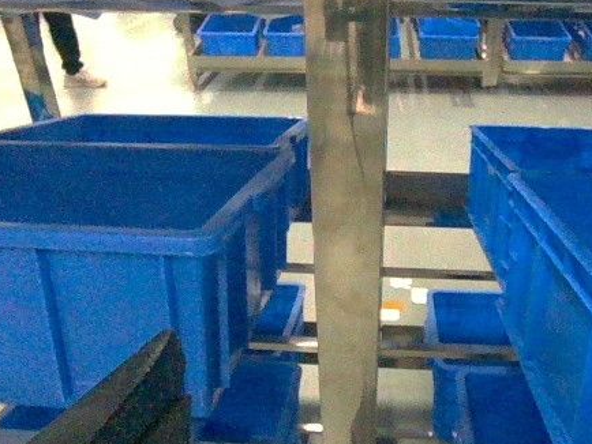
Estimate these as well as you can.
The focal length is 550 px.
The distance from the camera to the blue tray located at (x=81, y=251) comes out to 41.8 cm.
The left-right offset of the blue tray located at (x=81, y=251) with respect to the end effector is 22.6 cm left.
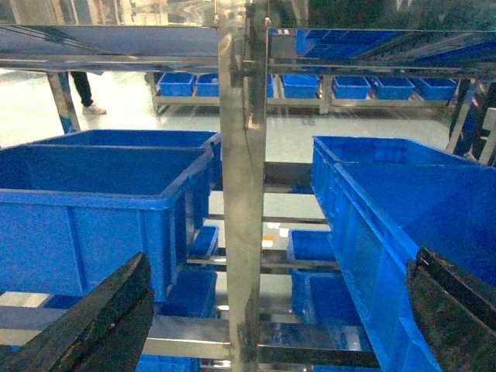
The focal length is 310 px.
The distance from the camera to the blue tray located at (x=83, y=208) comes out to 42.2 cm.
The left-right offset of the blue tray located at (x=83, y=208) with respect to the end effector is 23.9 cm left.
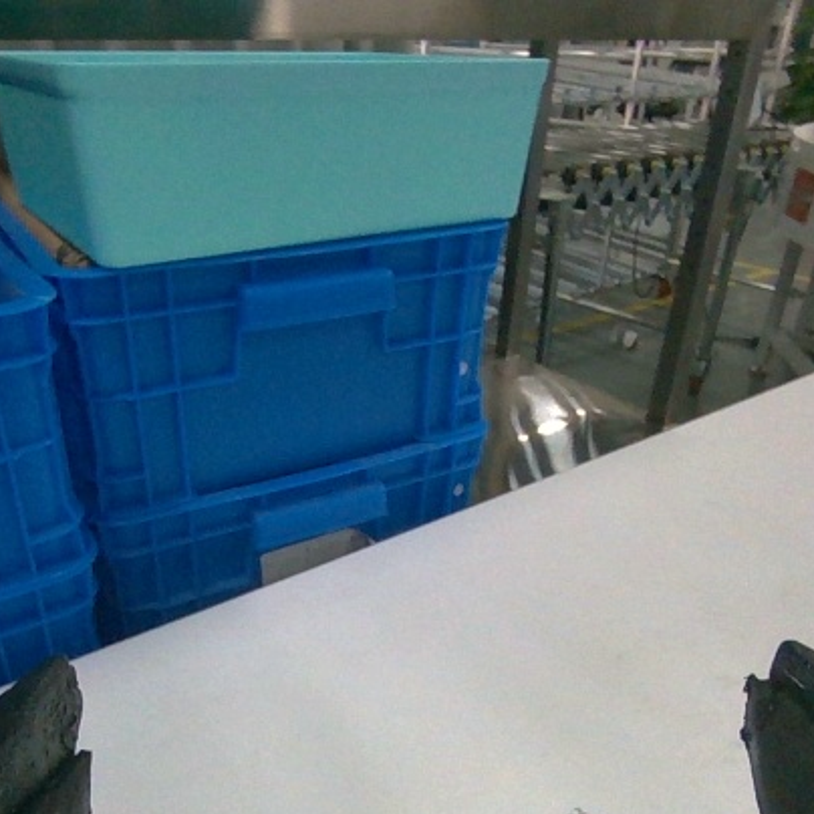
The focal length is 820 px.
The distance from the camera to the turquoise bin comes out to 42.5 cm.
The left-right offset of the turquoise bin with respect to the end effector is 11.0 cm left.
